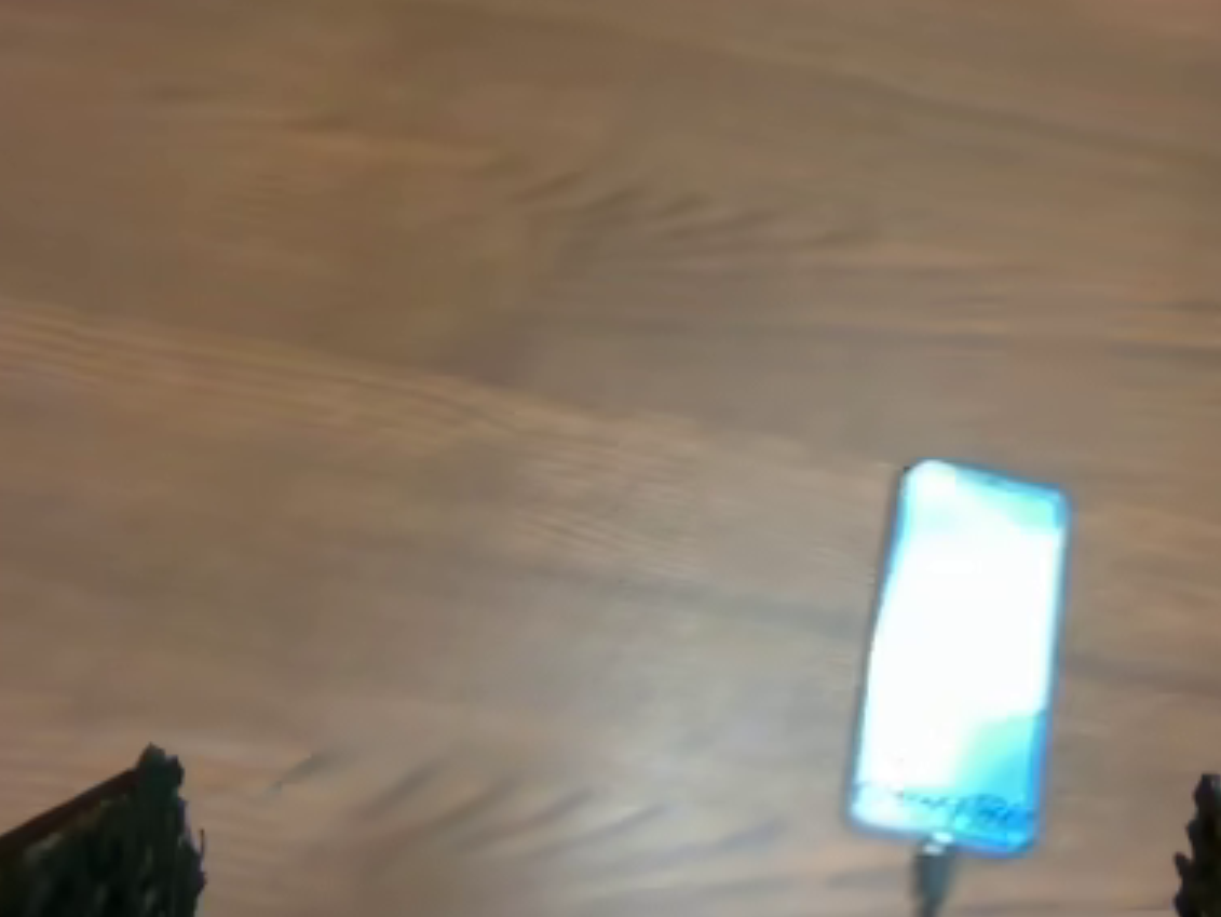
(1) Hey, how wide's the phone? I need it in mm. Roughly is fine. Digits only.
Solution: 80
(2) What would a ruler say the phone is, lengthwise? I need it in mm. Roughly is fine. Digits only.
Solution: 160
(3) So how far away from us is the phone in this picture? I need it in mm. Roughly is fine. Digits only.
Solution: 448
